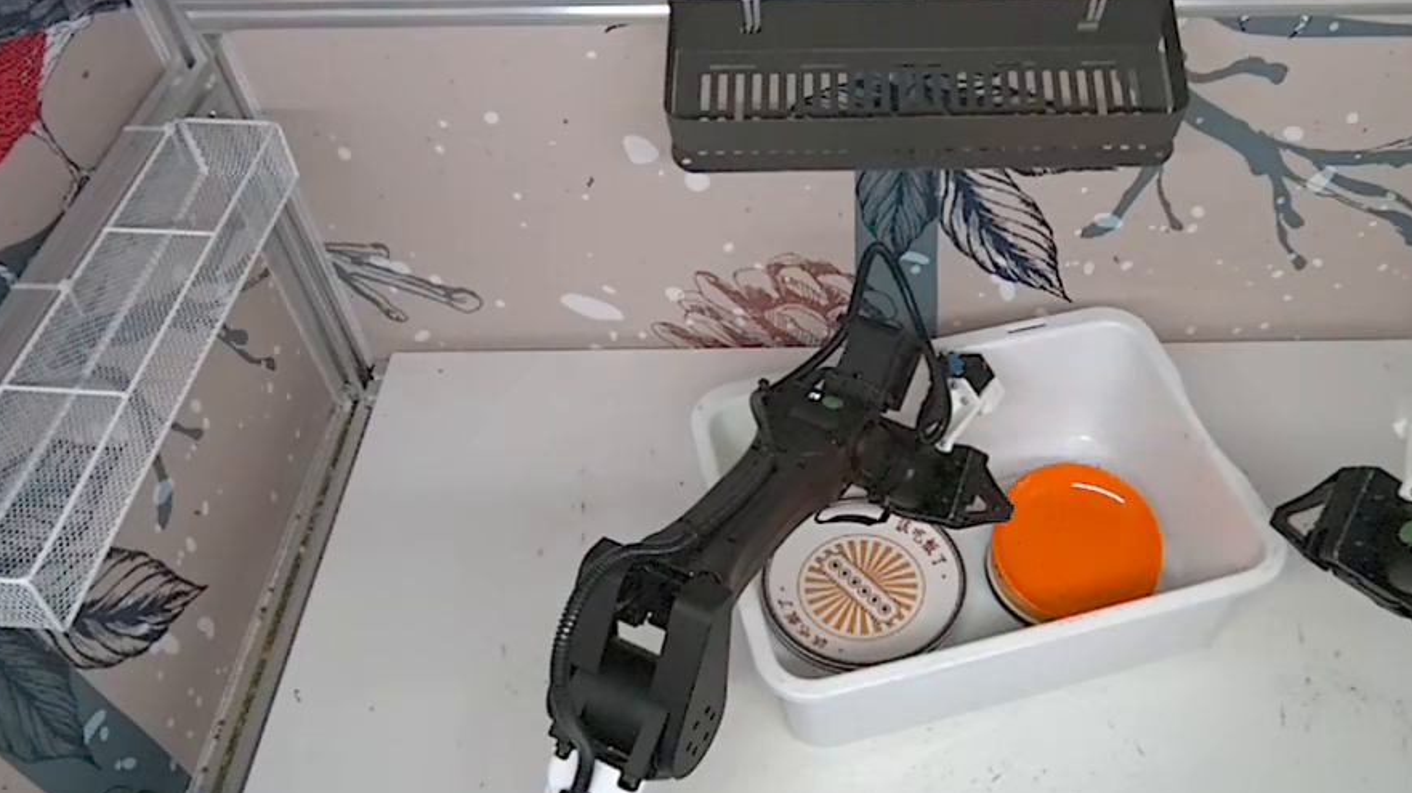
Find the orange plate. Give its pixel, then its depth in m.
(1073, 535), 1.026 m
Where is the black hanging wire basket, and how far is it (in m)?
(782, 90), 0.955 m
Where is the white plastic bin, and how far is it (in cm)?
(1109, 386), 111.9 cm
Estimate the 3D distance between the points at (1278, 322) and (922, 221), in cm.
41.4
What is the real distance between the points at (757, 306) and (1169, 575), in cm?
50.6
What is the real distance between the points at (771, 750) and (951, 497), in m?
0.25
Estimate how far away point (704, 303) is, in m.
1.23
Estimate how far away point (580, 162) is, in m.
1.10
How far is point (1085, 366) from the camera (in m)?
1.07
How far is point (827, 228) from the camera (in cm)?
115.8
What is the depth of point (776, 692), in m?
0.83
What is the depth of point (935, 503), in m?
0.96
